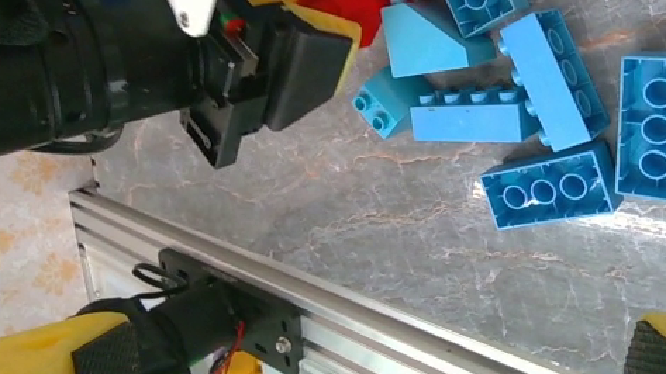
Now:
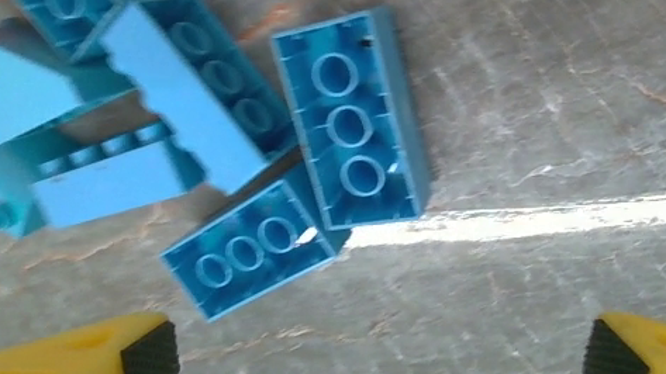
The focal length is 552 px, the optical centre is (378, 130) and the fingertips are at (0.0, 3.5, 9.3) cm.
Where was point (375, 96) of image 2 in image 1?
out of view
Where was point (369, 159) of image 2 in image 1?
[664, 155]
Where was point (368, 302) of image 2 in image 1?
[613, 252]
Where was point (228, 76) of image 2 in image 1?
[571, 72]
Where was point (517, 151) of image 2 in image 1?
out of view
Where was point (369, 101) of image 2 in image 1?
out of view
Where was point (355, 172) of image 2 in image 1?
[648, 160]
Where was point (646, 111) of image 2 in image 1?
out of view
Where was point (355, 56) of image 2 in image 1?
out of view
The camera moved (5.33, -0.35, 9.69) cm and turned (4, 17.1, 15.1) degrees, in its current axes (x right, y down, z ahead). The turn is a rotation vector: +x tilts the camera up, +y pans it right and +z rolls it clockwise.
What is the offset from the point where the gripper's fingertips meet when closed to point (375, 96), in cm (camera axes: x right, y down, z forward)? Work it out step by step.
Match in image 1: out of view, so can't triangulate
Estimated depth ≈ 16.8 cm
Right of the camera = (x - centre x) × depth / focal length = (375 - 378) × 16.8 / 552 = -0.1 cm
Down from the camera = (y - centre y) × depth / focal length = (96 - 130) × 16.8 / 552 = -1.0 cm
From the fingertips = (right, down, depth) - fingertips = (-0.1, -1.0, 16.8) - (0.0, 3.5, 9.3) = (-0.1, -4.5, 7.5) cm
Is that point where the fingertips would close? no
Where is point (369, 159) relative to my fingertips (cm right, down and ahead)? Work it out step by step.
Match in image 1: (664, 155)
Lens distortion: small
Without the rotation = (664, 155) rotated by (-4, -17.1, -15.1) degrees = (482, 141)
Shift in x = 482 - 369 = 113 px
Pixels from centre = 482 - 378 = 104 px
Depth = (focal length × move right - pixels from centre × move ahead) / shift = (552 × 5.33 - 104 × 9.69) / 113 = (2942.16 - 1007.76) / 113 = 1934.4 / 113 = 17.1 cm
Right of the camera = (x - centre x) × depth / focal length = (369 - 378) × 17.1 / 552 = -0.3 cm
Down from the camera = (y - centre y) × depth / focal length = (159 - 130) × 17.1 / 552 = 0.9 cm
From the fingertips = (right, down, depth) - fingertips = (-0.3, 0.9, 17.1) - (0.0, 3.5, 9.3) = (-0.3, -2.6, 7.8) cm
Is that point where the fingertips would close? no
